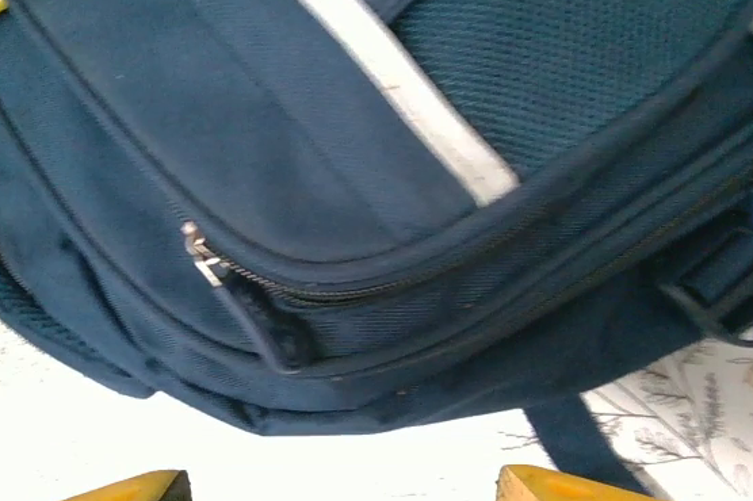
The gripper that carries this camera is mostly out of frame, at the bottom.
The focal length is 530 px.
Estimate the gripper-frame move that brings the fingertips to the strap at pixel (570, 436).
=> right 9.4 cm; down 7.1 cm; forward 9.6 cm
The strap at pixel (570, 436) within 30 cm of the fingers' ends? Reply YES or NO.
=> YES
